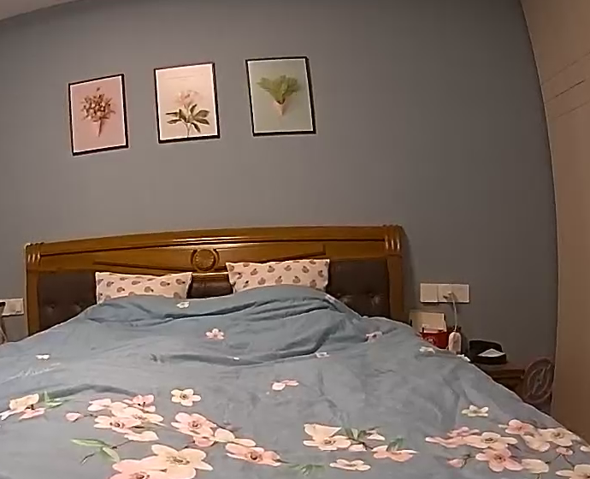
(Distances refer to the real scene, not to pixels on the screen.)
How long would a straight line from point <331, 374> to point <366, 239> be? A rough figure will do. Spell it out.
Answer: one hundred eighteen centimetres
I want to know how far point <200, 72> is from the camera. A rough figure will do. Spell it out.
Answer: two hundred forty-nine centimetres
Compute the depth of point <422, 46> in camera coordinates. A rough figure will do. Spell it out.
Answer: two hundred fifty-two centimetres
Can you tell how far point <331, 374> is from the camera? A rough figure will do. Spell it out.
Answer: one hundred thirty centimetres
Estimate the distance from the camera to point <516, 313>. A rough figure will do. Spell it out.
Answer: two hundred forty-eight centimetres
